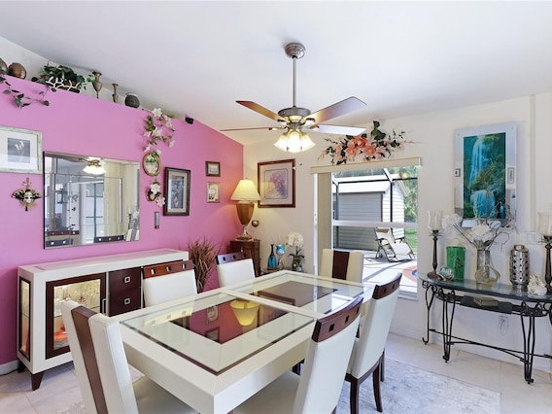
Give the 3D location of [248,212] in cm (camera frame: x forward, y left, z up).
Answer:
(450, 40, -8)

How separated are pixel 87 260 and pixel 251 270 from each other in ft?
5.02

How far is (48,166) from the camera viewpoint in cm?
278

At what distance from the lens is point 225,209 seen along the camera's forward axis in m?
4.54

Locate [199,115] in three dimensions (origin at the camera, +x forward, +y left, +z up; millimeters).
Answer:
(3933, 961, 1155)

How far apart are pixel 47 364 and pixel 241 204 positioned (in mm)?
2730

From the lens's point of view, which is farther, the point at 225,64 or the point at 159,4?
the point at 225,64

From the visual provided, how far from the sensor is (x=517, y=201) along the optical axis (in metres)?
2.76

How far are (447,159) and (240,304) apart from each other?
8.09 ft

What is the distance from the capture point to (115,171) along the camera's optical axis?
329 cm

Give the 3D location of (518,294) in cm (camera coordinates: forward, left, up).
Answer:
(248, -191, -69)

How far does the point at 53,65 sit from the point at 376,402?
3.98m

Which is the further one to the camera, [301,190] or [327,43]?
[301,190]

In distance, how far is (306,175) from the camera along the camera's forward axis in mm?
4145

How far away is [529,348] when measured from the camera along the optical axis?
2.56 m

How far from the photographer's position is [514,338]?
280cm

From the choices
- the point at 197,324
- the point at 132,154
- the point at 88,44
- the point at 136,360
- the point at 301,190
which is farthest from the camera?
the point at 301,190

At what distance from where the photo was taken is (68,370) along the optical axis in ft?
8.74

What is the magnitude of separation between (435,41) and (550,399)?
2.68 meters

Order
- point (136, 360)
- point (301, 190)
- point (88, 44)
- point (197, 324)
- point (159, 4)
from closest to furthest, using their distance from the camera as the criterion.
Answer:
point (136, 360)
point (197, 324)
point (159, 4)
point (88, 44)
point (301, 190)

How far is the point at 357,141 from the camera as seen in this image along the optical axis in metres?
3.64

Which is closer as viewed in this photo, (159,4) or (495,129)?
(159,4)

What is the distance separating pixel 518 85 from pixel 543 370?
2.40 metres
